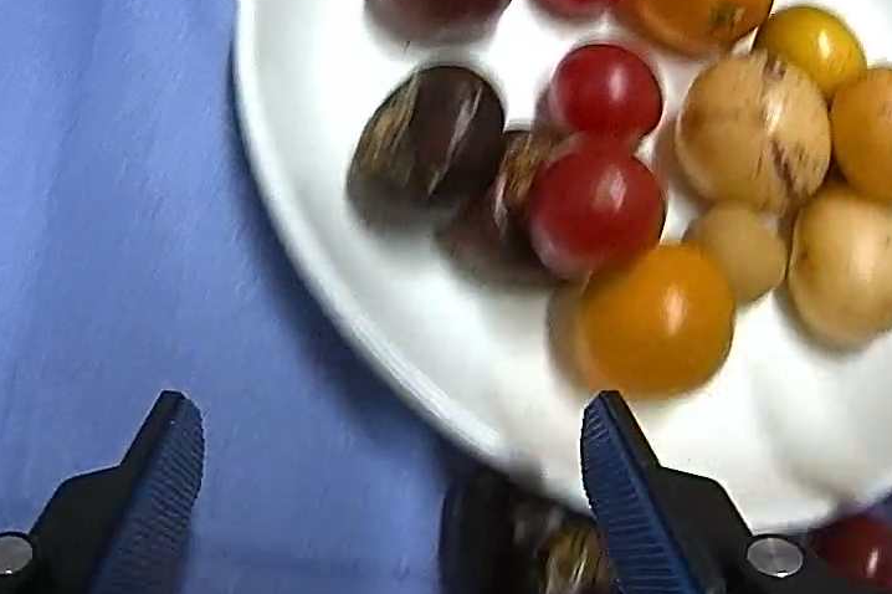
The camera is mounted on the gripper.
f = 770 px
### With respect to the dark fruit at (424,147), what is the relative position of the orange-yellow fruit at (656,318) along the camera's left/right, up/down and forward/back axes? Give it in inches.
Right: 2.0 inches / down: 1.5 inches / back: 0.2 inches.

### Moving the orange-yellow fruit at (656,318) horizontally to reach the white plate at (314,62): right or left?
Left.

### one word, left or right: which side of the dark fruit at (424,147) is the red tomato at (595,205) on in the picture?
Right.

### Is the red tomato at (595,205) narrower than a width of 0.57 inches?
No.

### Vertically in the image, from the red tomato at (595,205) to the white plate at (314,62): up or down?
Up.

